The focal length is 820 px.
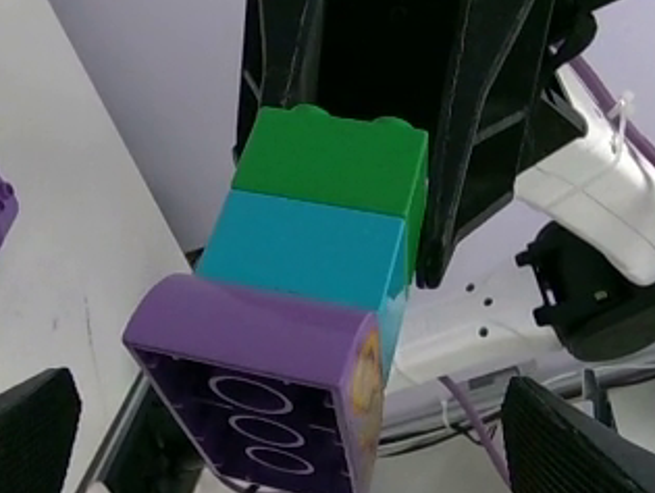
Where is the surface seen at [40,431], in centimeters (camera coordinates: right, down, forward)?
(-4.7, 3.0, 13.0)

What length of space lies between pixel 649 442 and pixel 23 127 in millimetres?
845

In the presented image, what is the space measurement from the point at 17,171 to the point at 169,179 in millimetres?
271

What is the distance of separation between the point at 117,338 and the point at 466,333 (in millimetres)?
299

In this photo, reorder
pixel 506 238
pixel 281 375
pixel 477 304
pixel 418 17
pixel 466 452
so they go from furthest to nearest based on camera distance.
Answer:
pixel 466 452 → pixel 506 238 → pixel 477 304 → pixel 418 17 → pixel 281 375

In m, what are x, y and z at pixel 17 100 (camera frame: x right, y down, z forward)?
(-0.252, -0.118, 0.663)

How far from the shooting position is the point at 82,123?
29.82 inches

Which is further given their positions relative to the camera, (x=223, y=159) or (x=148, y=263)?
(x=223, y=159)

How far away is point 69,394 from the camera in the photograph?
0.493ft

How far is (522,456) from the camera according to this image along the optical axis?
0.13 metres

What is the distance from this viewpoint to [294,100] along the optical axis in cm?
18.3

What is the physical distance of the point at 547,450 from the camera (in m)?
0.12

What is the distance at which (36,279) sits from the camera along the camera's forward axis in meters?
0.60

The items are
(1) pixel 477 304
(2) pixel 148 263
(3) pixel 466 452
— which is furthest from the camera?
(3) pixel 466 452

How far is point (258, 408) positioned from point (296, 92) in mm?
83

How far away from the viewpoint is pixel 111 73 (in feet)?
2.76

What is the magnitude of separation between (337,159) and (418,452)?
100.8 cm

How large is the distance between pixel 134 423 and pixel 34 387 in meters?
0.53

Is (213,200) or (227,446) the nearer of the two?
(227,446)

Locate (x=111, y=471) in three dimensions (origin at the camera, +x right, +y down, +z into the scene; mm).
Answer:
(-159, 165, 588)

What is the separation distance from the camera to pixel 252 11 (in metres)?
0.20

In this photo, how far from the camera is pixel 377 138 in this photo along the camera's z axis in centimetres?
14.3

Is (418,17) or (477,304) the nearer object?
(418,17)
